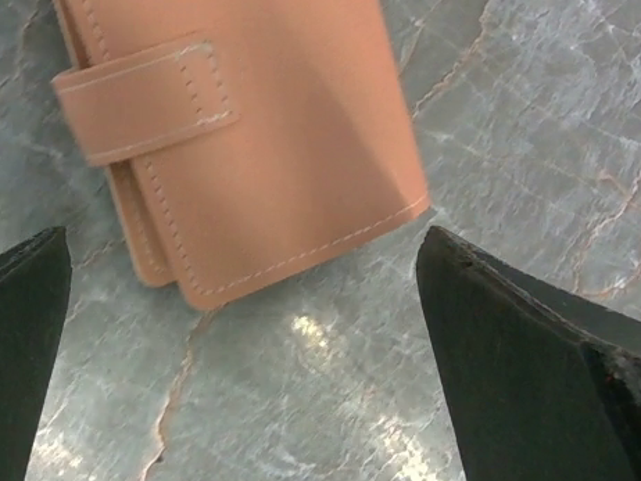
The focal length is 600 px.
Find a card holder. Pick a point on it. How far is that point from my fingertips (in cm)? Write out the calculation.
Where the fingertips would meet: at (243, 239), depth ≈ 15.0 cm
Card holder: at (247, 17), depth ≈ 13.8 cm
Forward = object depth − fingertip depth = 13.8 − 15.0 = -1.2 cm
Right of the fingertips ≈ 0.1 cm
Down from the fingertips ≈ -5.2 cm
Total distance = √(forward² + right² + down²) = √((-1.2)² + 0.1² + (-5.2)²) = 5.3 cm
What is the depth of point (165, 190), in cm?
13.8
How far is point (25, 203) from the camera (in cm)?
15.4
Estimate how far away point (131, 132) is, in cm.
13.3
